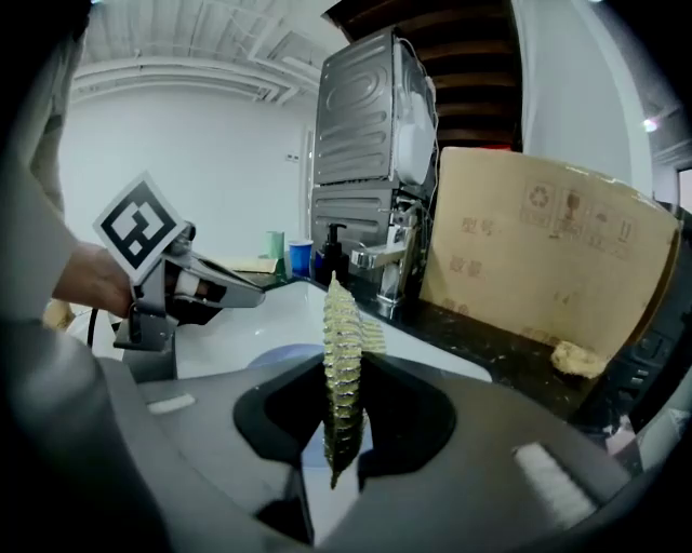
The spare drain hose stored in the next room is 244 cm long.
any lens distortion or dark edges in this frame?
Yes, fisheye distortion and dark corners
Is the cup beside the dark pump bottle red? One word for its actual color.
Blue
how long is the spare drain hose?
244 cm
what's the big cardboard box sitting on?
The cardboard box is on the black countertop.
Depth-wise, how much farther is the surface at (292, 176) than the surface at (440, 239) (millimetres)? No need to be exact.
1817
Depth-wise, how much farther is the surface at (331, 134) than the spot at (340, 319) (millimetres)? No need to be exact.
564
